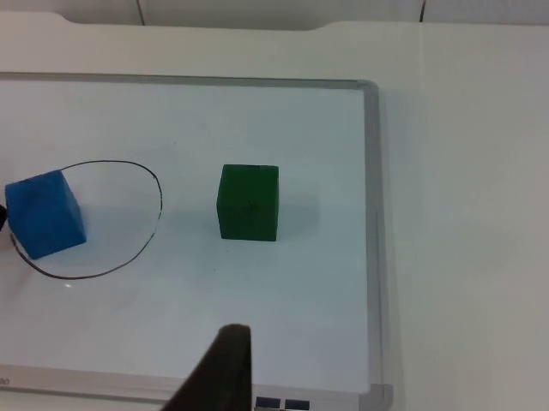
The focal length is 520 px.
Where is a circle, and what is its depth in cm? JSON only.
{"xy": [159, 195], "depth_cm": 50.5}
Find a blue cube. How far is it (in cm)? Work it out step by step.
Location: (45, 215)
Opposite edges: (31, 177), (56, 252)
Size in pixels = sqrt((56 - 31)^2 + (252 - 177)^2) = 79 px
Actual size: about 6.8 cm
Distance from the camera = focal length * actual size / size in pixels = 520 * 6.8 / 79 = 44.8 cm
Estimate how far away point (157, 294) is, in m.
0.43
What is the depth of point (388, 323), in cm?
41.1
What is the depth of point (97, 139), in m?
0.56
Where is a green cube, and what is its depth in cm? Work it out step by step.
Location: (250, 203)
Opposite edges: (246, 240), (249, 166)
Size in pixels = sqrt((249 - 246)^2 + (240 - 166)^2) = 74 px
Actual size: about 6.6 cm
Distance from the camera = focal length * actual size / size in pixels = 520 * 6.6 / 74 = 46.4 cm
